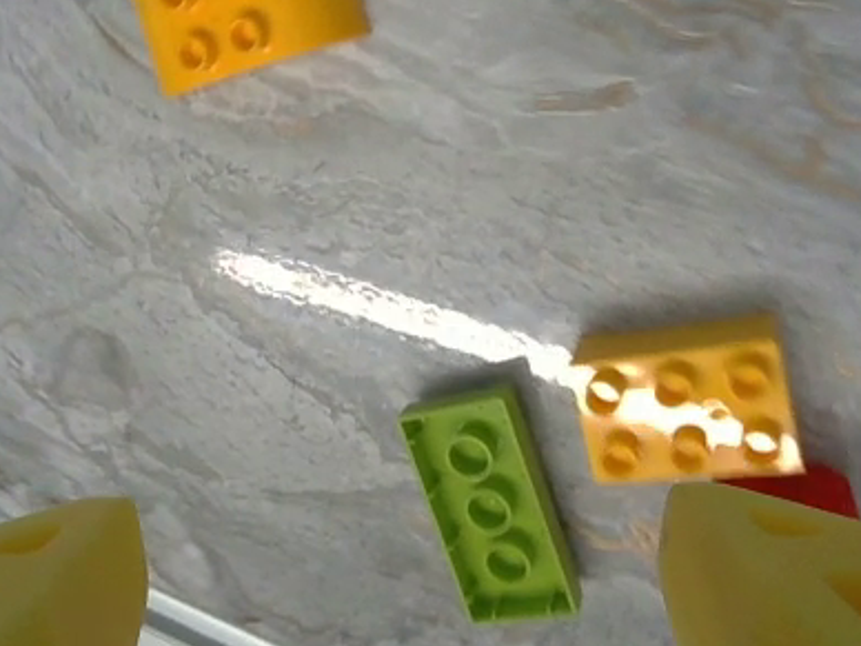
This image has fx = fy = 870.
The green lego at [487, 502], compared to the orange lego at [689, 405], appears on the left side in the image.
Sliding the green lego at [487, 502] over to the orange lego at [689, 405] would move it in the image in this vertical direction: up.
